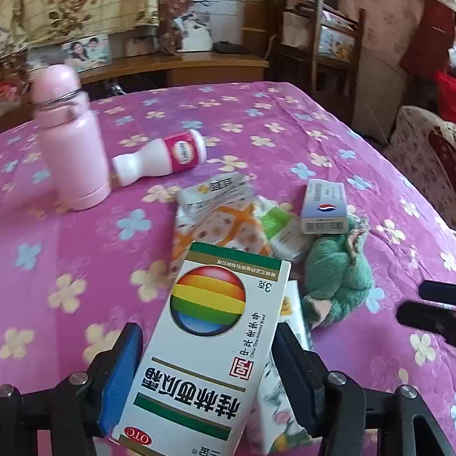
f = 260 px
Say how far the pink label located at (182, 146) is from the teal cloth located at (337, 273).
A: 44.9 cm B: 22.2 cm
B
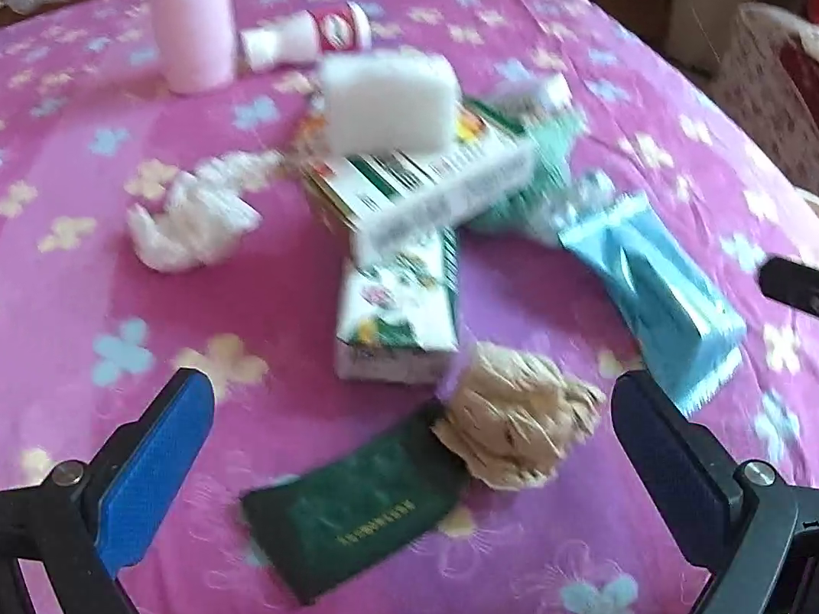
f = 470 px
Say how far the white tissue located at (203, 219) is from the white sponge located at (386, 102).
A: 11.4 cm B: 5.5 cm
A
